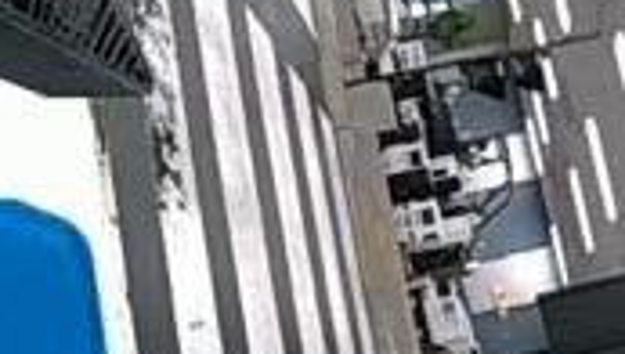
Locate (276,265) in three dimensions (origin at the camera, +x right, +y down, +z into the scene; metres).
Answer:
(-0.176, 0.469, 4.145)

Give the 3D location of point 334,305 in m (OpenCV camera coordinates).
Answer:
(0.160, 0.883, 5.352)

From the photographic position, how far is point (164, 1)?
3399mm

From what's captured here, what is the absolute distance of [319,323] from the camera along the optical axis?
474.9cm

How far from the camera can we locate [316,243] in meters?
5.17

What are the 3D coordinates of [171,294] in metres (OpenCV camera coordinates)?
(-0.474, 0.410, 2.763)

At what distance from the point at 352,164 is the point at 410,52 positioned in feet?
4.35

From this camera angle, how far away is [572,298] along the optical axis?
168.4cm

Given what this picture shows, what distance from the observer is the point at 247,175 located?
3.98 meters

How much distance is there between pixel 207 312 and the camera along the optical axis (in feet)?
9.97

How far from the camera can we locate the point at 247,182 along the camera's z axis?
394.8 cm

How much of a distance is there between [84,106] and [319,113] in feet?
18.67

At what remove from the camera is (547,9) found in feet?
24.20

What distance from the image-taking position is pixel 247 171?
399.6 cm
